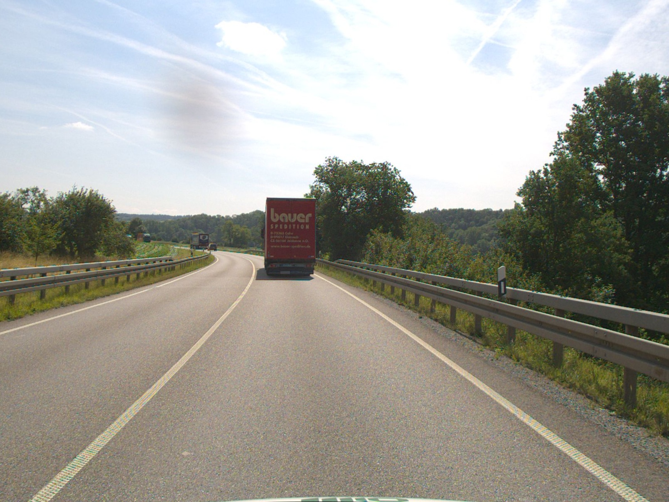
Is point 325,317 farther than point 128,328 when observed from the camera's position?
Yes

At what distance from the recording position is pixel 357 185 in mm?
59051

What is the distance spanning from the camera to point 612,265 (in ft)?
129

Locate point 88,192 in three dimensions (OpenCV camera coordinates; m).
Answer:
(-24.59, -5.56, 67.00)

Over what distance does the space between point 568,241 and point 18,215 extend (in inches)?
1846

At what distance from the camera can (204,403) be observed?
643 centimetres

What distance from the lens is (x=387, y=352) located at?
384 inches

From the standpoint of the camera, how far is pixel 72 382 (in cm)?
740

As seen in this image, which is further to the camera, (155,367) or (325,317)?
(325,317)

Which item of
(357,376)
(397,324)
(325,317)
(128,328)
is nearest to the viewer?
(357,376)

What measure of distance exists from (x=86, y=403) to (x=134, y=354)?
2.97 metres

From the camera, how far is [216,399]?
22.0ft

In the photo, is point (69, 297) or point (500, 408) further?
point (69, 297)

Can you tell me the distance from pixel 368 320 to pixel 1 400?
334 inches

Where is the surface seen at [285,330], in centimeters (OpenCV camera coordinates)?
(-87, 136, 1208)

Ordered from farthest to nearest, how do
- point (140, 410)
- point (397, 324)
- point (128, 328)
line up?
point (397, 324)
point (128, 328)
point (140, 410)

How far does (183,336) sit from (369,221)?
4706 centimetres

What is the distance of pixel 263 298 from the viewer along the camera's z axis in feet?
62.8

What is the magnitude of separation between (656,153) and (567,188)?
19.8m

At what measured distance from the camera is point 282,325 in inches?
508

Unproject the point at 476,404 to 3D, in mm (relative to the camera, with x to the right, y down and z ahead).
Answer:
(1369, 1404, 6529)

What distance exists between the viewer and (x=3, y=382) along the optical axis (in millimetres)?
7496

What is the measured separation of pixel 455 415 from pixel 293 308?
10.2 metres
